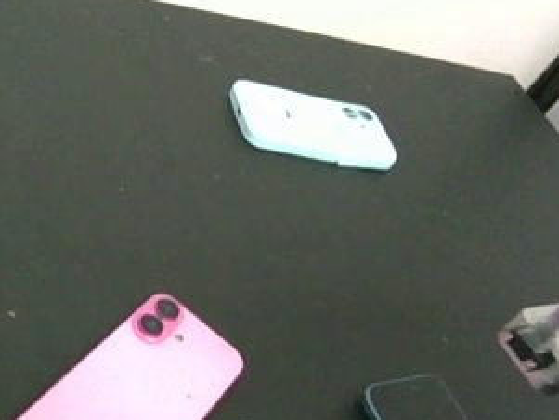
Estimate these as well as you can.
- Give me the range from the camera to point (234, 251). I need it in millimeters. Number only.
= 503
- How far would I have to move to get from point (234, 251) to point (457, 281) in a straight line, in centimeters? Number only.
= 20
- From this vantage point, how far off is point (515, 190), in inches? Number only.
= 30
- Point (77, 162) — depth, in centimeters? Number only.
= 49
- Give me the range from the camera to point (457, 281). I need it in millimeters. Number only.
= 605
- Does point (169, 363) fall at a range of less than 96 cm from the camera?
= Yep.
